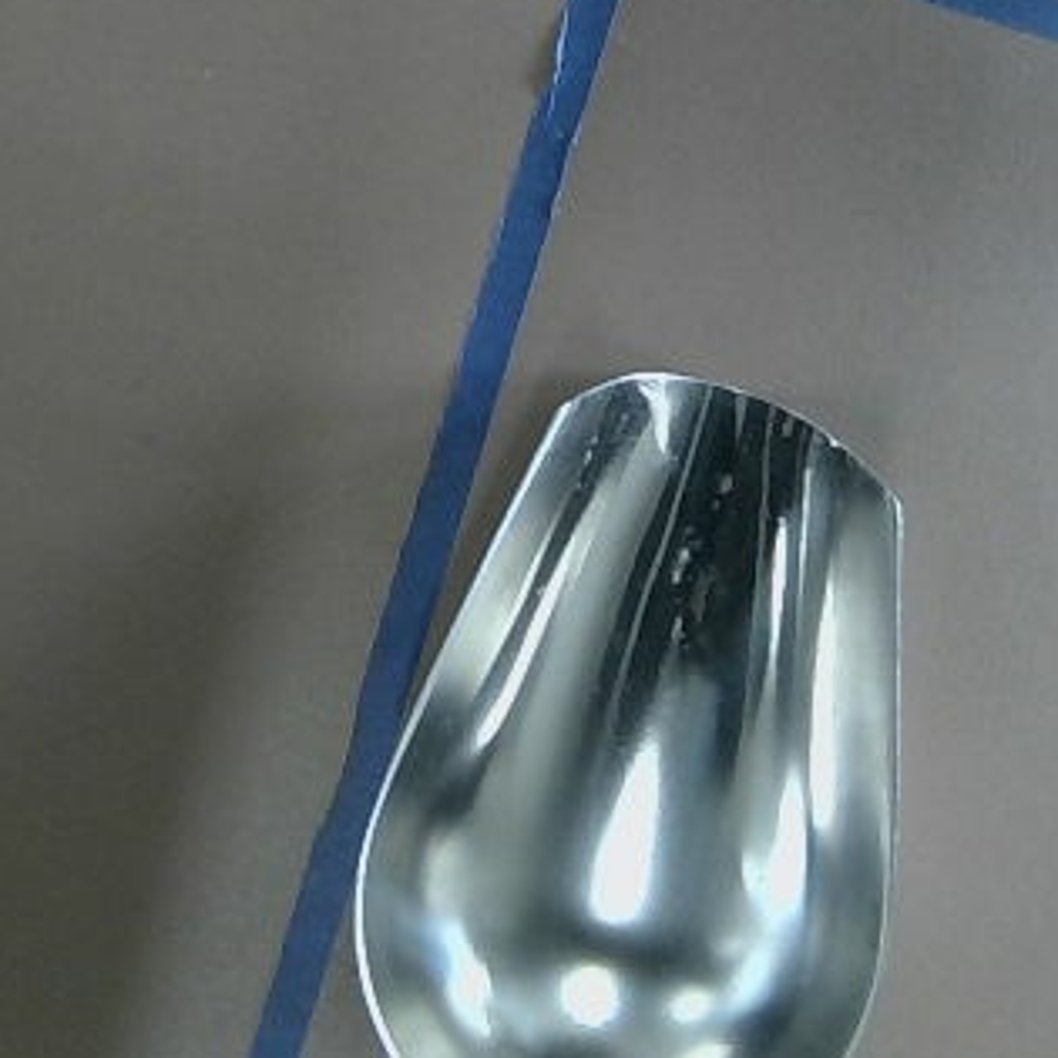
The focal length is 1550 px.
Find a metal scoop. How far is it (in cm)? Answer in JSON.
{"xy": [643, 797], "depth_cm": 30.1}
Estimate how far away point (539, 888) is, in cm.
30.0
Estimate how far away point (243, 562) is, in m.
0.321
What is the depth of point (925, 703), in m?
0.325
